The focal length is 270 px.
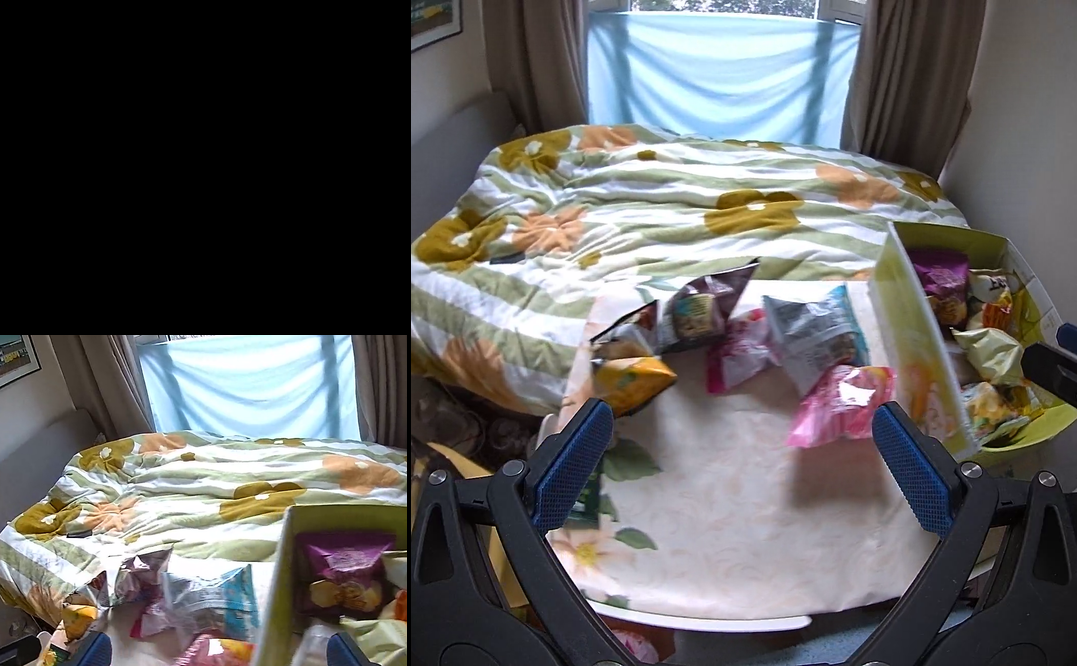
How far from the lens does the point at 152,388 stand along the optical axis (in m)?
1.621

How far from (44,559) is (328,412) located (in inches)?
61.45

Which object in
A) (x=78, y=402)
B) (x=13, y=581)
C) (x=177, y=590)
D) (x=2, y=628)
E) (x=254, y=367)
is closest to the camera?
(x=177, y=590)

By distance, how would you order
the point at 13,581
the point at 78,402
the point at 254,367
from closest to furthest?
1. the point at 13,581
2. the point at 254,367
3. the point at 78,402

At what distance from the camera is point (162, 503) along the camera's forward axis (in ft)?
3.421

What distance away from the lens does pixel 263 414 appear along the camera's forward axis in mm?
1493

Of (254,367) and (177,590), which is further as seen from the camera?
(254,367)

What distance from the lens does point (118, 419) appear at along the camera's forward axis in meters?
1.589

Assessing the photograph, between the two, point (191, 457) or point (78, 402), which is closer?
point (191, 457)

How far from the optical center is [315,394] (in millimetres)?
1318

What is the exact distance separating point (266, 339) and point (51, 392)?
4.269 feet

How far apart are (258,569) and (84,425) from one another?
5.158 ft

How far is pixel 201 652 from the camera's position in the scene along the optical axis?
258 mm

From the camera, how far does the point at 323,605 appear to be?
303 millimetres

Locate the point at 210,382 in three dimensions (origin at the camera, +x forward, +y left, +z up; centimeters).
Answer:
(149.6, -3.3, 71.5)

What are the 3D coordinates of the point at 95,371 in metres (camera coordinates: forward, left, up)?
(1.399, 0.646, 0.818)

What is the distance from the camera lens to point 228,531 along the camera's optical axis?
0.793m

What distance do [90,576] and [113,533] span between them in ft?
0.702

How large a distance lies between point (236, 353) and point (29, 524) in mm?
1354

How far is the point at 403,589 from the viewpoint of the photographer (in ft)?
0.792

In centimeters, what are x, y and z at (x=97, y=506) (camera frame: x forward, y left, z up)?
(113.0, 47.4, -1.1)

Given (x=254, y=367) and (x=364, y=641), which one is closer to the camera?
(x=364, y=641)

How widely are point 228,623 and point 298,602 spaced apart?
4.06 inches
